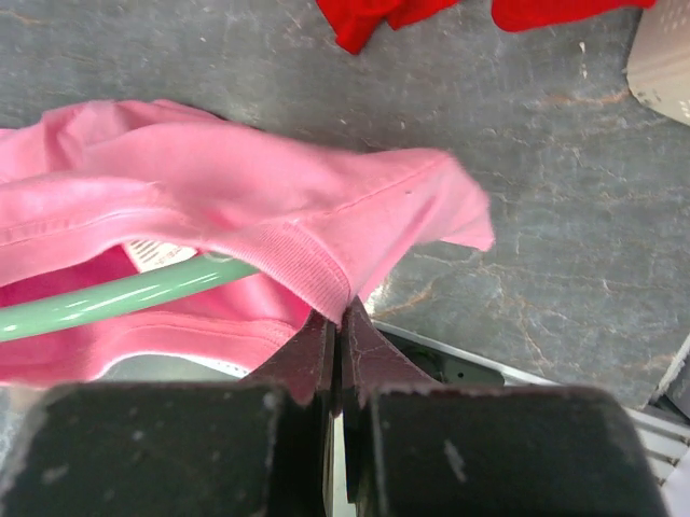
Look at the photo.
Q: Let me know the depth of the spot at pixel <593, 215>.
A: 0.426 meters
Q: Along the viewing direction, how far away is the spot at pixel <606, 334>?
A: 0.454 meters
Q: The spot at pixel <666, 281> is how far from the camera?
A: 0.435 meters
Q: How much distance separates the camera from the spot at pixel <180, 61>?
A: 0.422 meters
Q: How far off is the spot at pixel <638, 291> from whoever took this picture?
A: 0.440 meters
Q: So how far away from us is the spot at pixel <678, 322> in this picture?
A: 0.445 meters
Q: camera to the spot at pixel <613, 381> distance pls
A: 0.467 meters
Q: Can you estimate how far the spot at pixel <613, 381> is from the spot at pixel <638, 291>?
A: 0.107 meters
